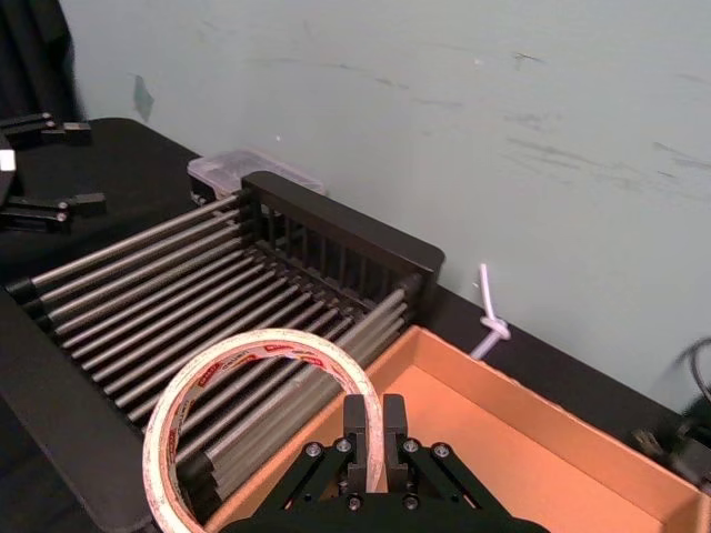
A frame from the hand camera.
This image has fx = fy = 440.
How far off is pixel <162, 292> from whoever took this picture? Report lengths in m. Format: JSON
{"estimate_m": 0.386}

Along the viewing direction, how far away is pixel <159, 140>? Report lengths in m. Format: JSON
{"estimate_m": 0.709}

Find the real distance, not the image one, between pixel <162, 292> and pixel <606, 307>. Report lengths in m. Format: JSON
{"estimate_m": 0.373}

From this vantage point, how far off is pixel <317, 264>? Report lengths in m. Format: JSON
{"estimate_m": 0.423}

Is pixel <531, 442> nearer than 0.2 m to the camera or not? Format: JSON
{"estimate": false}

Which object lies further away from the lens, pixel <152, 121> or pixel <268, 449>? Format: JSON
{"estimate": "pixel <152, 121>"}

Say whether pixel <606, 307> is located less than 0.6 m from the camera that shot this. Format: JSON
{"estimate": true}

